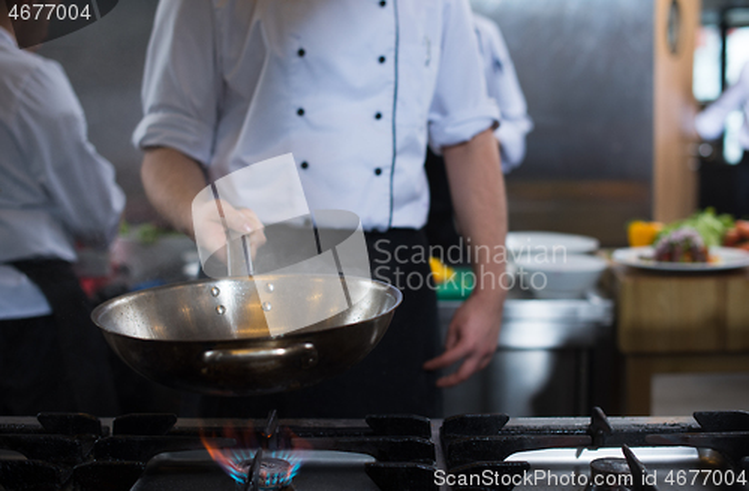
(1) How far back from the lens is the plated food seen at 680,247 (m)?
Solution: Approx. 2.268 meters
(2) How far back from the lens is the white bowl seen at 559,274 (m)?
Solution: Approx. 2.117 meters
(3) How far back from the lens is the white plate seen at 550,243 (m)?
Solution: Approx. 2.393 meters
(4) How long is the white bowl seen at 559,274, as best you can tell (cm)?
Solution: Approx. 19.5 centimeters
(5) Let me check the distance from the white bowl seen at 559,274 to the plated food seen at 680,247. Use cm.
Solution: Approx. 35.7 centimeters
